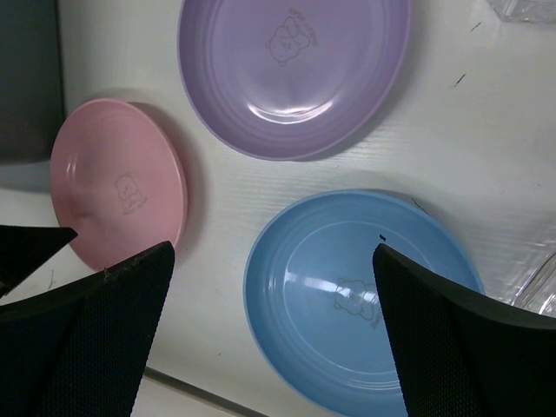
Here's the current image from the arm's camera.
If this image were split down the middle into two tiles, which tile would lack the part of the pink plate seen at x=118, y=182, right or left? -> Right
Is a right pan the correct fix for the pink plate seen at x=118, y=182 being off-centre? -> No
